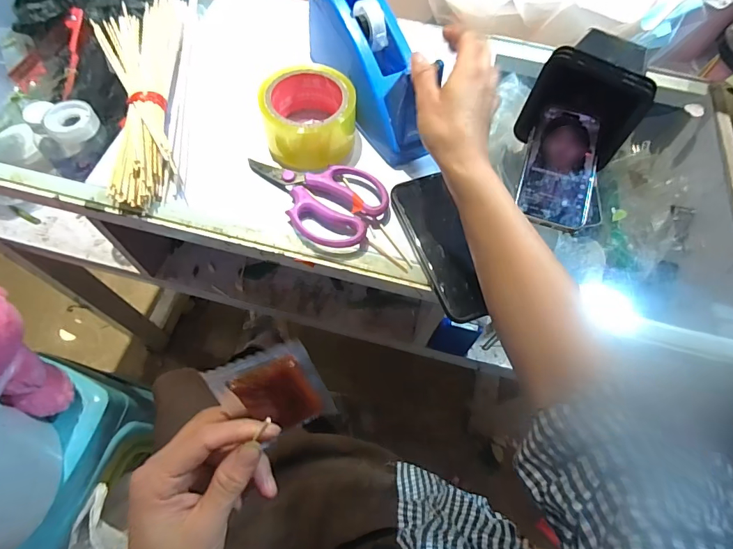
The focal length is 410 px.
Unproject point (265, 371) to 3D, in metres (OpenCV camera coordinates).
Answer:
(-0.059, 0.056, 0.239)

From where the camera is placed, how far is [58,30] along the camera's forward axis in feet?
1.920

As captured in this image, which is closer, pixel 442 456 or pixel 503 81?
pixel 503 81

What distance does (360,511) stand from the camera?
0.489m

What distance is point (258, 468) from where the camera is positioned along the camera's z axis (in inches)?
10.19

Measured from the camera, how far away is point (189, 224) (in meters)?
0.415

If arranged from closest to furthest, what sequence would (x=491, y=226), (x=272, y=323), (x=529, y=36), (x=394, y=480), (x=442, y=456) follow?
(x=491, y=226) → (x=394, y=480) → (x=529, y=36) → (x=272, y=323) → (x=442, y=456)

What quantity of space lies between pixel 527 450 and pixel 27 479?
0.626 m

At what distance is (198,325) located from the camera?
1.172 meters

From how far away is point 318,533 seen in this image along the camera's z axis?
472mm

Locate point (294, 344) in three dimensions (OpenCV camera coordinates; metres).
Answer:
(-0.042, 0.041, 0.240)

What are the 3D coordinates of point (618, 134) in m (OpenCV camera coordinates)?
(0.256, -0.142, 0.418)

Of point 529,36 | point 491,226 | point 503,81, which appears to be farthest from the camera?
point 529,36

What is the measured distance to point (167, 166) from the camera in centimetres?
43.0

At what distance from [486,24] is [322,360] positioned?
0.789m

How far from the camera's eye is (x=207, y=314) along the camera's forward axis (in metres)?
1.188

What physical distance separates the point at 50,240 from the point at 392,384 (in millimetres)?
777

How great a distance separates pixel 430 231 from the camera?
40.9 cm

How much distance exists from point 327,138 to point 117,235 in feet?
0.888

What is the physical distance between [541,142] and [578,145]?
0.040 m

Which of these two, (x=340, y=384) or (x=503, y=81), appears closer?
(x=503, y=81)

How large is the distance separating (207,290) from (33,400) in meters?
0.290
